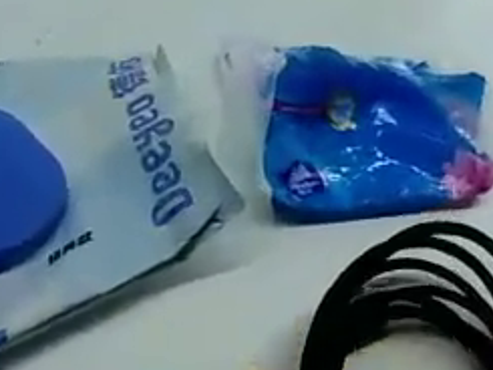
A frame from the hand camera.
Q: Is the blue bag at (377, 135) neither left of the centre nor in the exact middle of the photo?
A: yes
Q: In photo terms, if a rope tied to the blue bag at (377, 135) is pulled leftwards, does the blue bag at (377, 135) move toward the centre or away from the centre?
A: toward the centre
